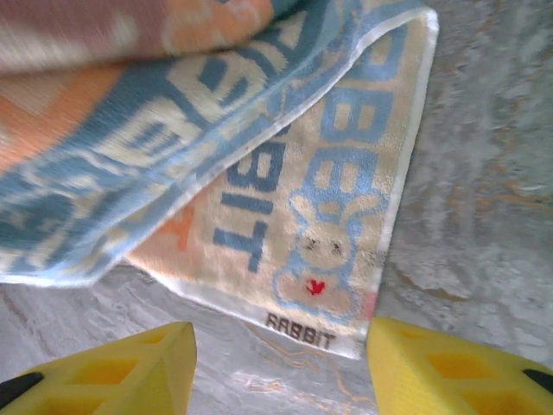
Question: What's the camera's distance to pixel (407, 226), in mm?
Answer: Its depth is about 187 millimeters.

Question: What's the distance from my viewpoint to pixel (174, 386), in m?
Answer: 0.077 meters from the camera.

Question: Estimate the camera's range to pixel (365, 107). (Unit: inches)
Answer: About 7.9 inches from the camera.

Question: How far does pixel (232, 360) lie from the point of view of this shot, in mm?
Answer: It's 228 millimeters away.

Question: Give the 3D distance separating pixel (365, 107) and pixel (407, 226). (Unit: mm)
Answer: Roughly 75 millimeters in a straight line.

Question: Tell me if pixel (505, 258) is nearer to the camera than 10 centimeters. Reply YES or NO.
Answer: NO

